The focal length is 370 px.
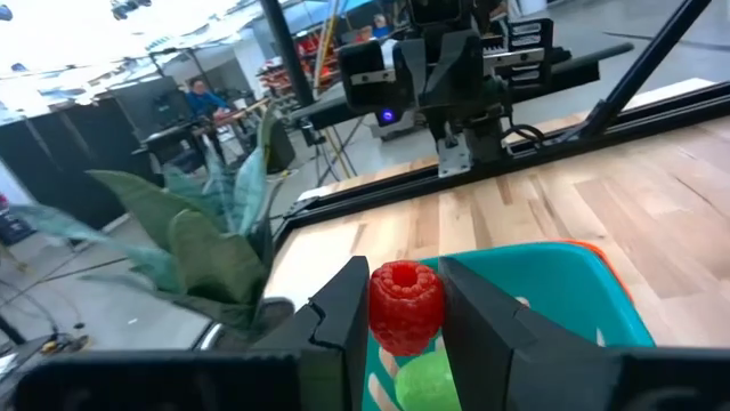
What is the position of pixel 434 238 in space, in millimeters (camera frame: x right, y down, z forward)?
(87, 38, 488)

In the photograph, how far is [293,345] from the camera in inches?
2.33

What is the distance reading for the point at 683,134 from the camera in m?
0.497

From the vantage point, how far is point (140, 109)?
11.969 ft

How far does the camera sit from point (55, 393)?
0.118 feet

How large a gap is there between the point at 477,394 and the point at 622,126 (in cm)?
60.3

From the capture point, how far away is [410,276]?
3.82 inches

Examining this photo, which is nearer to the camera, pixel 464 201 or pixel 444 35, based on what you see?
pixel 444 35

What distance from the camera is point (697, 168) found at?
0.423 meters

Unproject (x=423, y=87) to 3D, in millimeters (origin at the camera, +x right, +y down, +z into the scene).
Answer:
(45, -98, 297)

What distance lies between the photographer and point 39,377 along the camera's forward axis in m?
0.035

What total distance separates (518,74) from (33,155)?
447.5cm

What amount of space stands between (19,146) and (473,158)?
4347mm

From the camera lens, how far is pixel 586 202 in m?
0.441

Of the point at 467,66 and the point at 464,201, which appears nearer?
the point at 467,66

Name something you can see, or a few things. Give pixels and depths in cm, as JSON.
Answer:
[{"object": "red raspberry", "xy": [405, 306], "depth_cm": 9.1}]

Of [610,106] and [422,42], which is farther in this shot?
[610,106]

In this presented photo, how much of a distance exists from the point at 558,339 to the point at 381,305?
0.142ft
